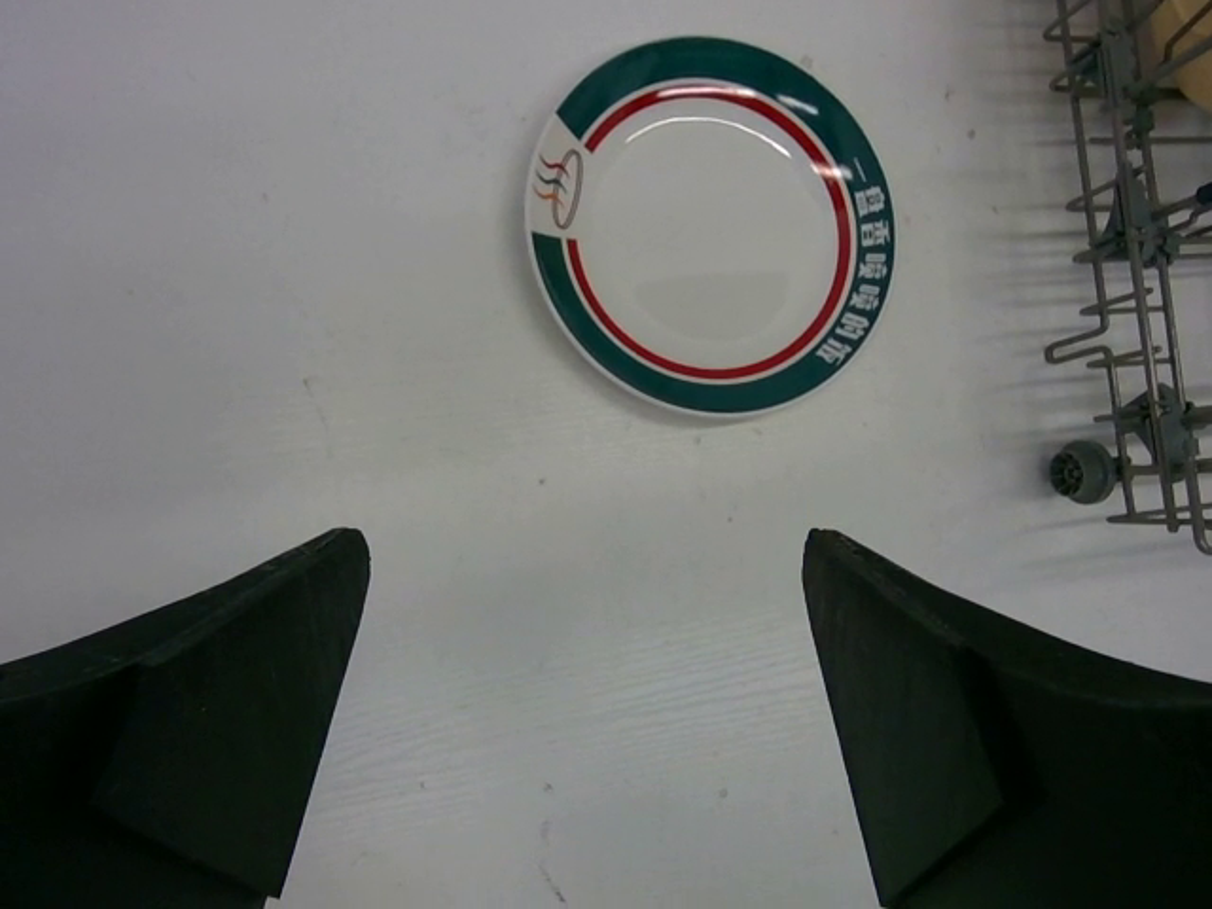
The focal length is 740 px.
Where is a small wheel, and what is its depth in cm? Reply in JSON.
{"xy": [1084, 470], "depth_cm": 39.3}
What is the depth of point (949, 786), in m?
0.09
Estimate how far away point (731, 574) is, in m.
0.39
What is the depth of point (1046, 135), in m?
0.44
